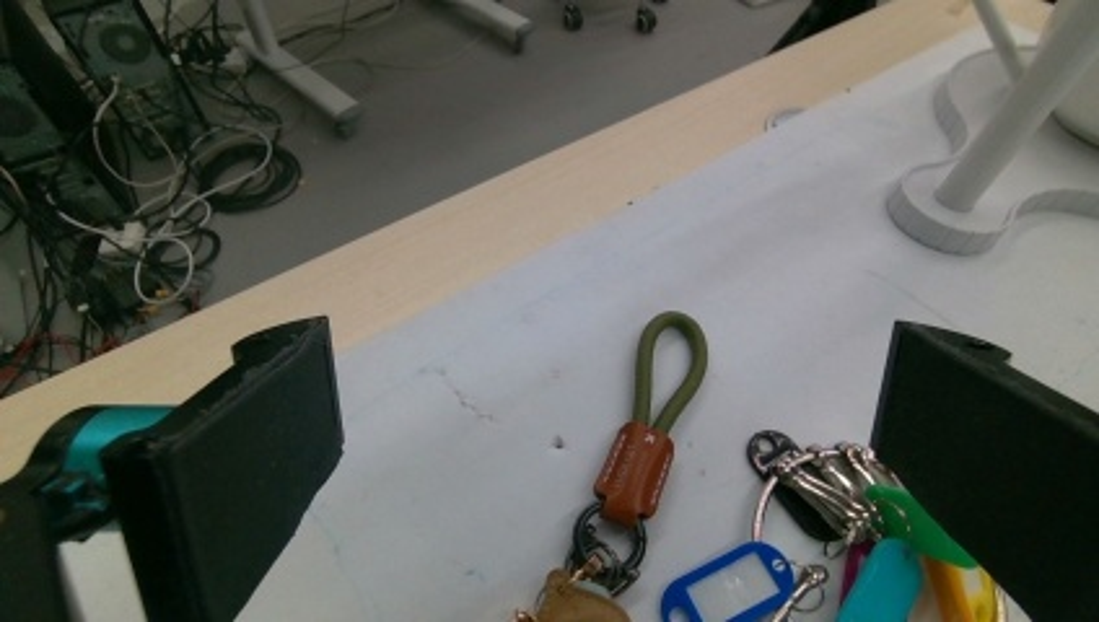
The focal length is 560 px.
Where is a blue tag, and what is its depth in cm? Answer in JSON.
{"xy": [737, 587], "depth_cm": 19.6}
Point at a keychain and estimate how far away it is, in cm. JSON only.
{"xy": [597, 576], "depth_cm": 19.4}
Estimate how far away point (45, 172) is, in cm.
103.3
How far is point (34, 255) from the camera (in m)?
1.092
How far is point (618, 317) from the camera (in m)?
0.269
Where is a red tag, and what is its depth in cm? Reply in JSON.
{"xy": [638, 460], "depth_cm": 21.2}
